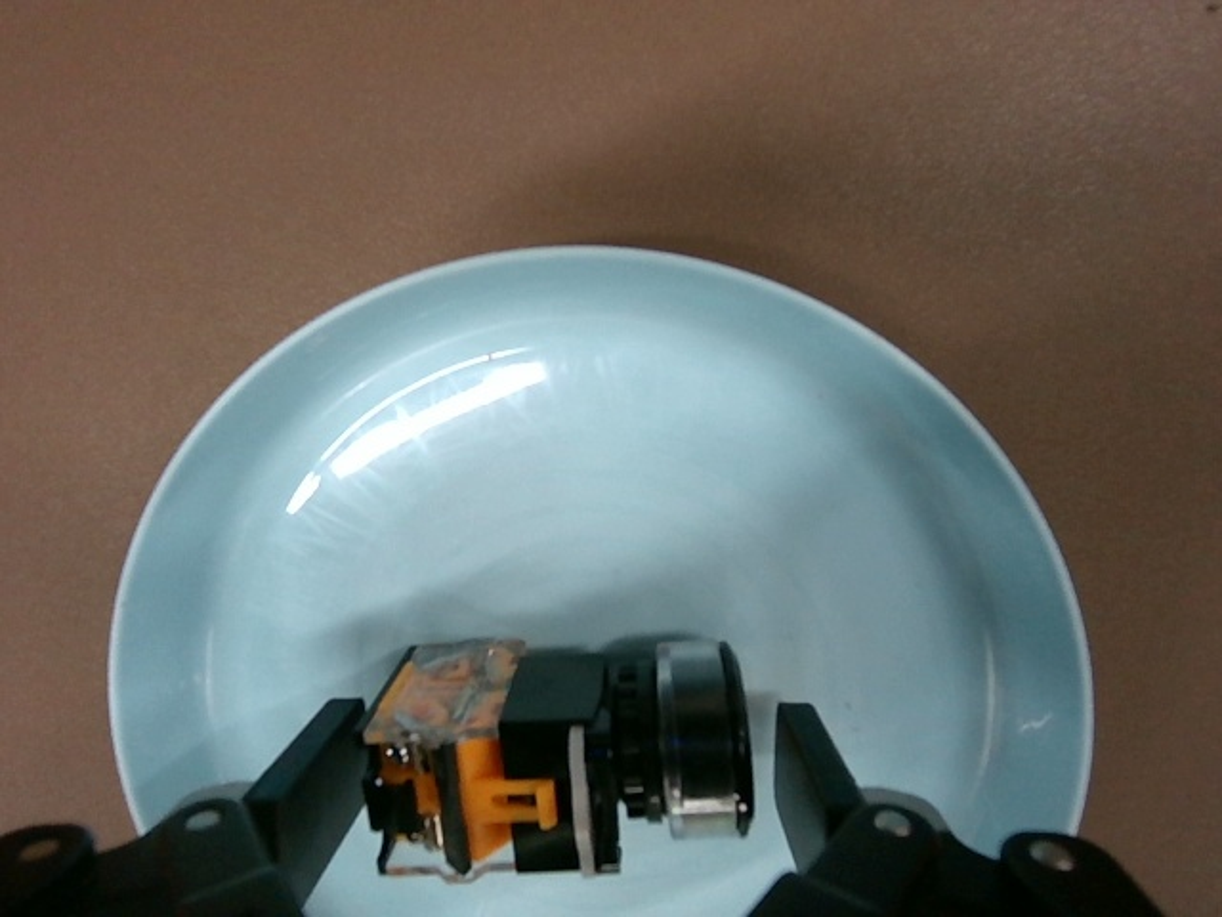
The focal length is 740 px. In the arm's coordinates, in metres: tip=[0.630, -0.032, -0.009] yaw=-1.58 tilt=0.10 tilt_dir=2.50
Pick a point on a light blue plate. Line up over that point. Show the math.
Light blue plate: pixel (587, 447)
Going straight down, the gripper lands at: (570, 746)
Gap right in the picture ≈ 0.005 m
Gap up in the picture ≈ 0.068 m
Picture right, in the arm's axes = (cos(yaw), sin(yaw)) = (cos(-1.58), sin(-1.58)) = (-0.009, -1.000)
Picture up, in the arm's axes = (-sin(yaw), cos(yaw)) = (1.000, -0.009)
Move = gap right × picture right + gap up × picture up = 0.005 × (-0.009, -1.000) + 0.068 × (1.000, -0.009) = (0.068, -0.006) m
New position = tip + move = (0.630, -0.032) + (0.068, -0.006) = (0.698, -0.038) m
Length of the move = √(0.068² + (-0.006)²) = 0.068 m
Lined up before moving (within 0.02 m)? 0.068 ≥ 0.02, so no
